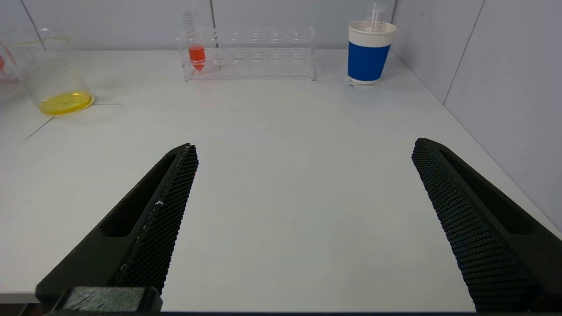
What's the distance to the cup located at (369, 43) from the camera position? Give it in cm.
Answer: 44.9
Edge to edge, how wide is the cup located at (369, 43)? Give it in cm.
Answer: 6.3
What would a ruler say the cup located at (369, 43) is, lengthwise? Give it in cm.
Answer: 8.8
